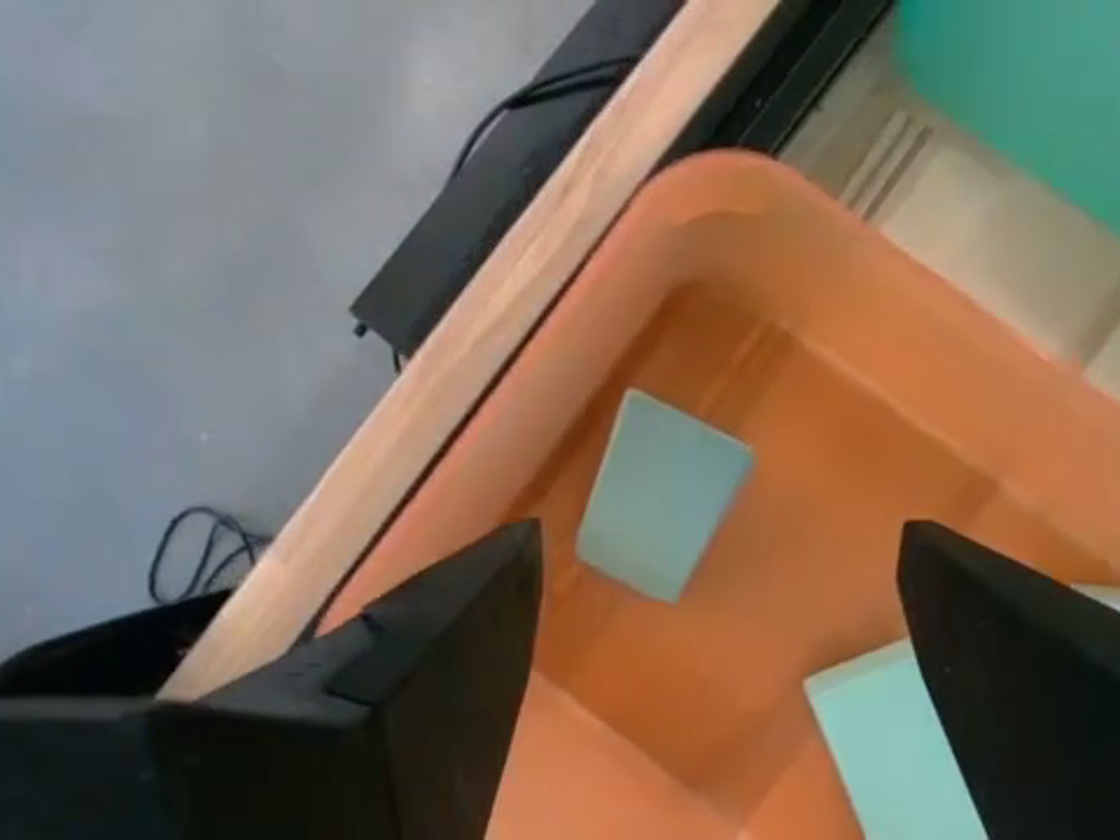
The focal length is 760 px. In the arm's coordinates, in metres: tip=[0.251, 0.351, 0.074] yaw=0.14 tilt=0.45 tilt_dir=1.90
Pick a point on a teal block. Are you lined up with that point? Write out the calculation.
Teal block: pixel (673, 470)
Spot straight below the gripper: (738, 534)
Gap right in the picture ≈ -0.013 m
Gap up in the picture ≈ 0.015 m
Picture right, in the arm's axes = (cos(yaw), sin(yaw)) = (cos(0.14), sin(0.14)) = (0.990, 0.140)
Picture up, in the arm's axes = (-sin(yaw), cos(yaw)) = (-0.140, 0.990)
Move = gap right × picture right + gap up × picture up = -0.013 × (0.990, 0.140) + 0.015 × (-0.140, 0.990) = (-0.015, 0.013) m
Goal = tip + move = (0.251, 0.351) + (-0.015, 0.013) = (0.236, 0.364) m
Distance to move = √((-0.015)² + 0.013²) = 0.01985 m
Lined up (within 0.02 m)? 0.01985 < 0.02, so yes
